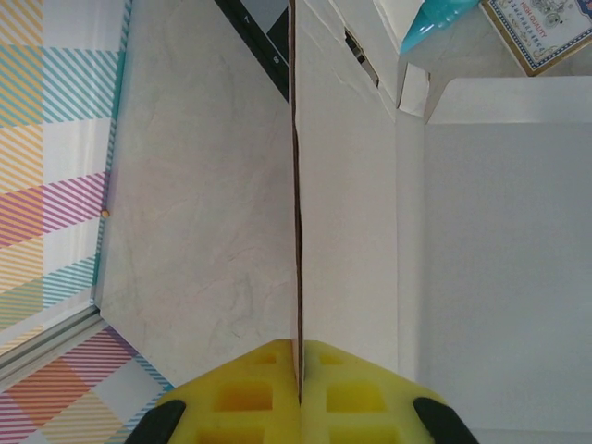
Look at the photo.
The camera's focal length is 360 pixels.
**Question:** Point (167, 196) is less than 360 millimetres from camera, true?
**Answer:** Nope

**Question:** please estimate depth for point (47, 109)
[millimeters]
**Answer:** 408 millimetres

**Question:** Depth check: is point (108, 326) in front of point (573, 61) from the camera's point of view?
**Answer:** Nope

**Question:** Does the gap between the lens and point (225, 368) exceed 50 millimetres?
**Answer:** Yep

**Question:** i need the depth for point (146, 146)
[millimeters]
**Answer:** 454 millimetres

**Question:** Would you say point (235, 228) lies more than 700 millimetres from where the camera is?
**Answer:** Nope

